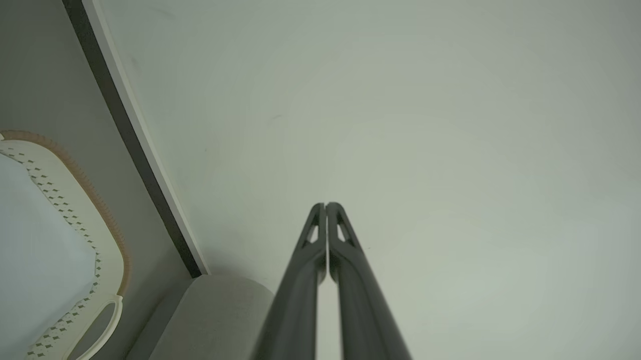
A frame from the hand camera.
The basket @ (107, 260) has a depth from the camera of 404 mm.
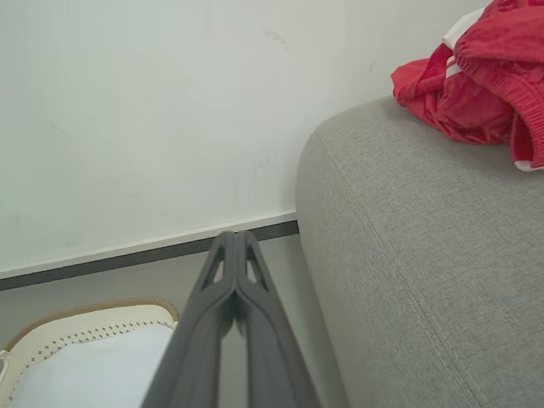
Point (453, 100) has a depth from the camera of 285 mm.
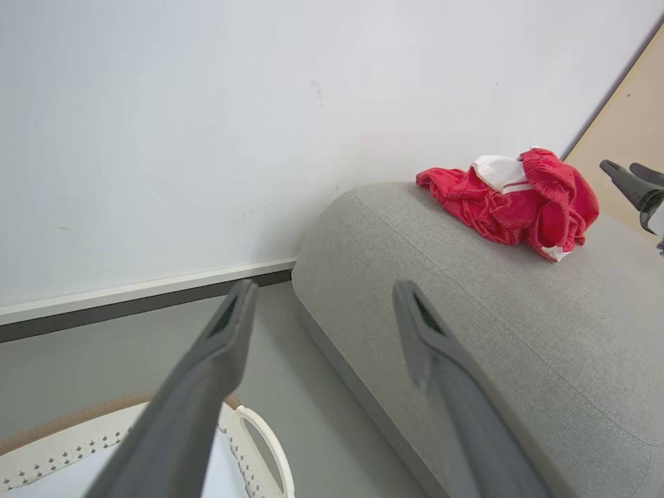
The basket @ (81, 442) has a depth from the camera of 317 mm.
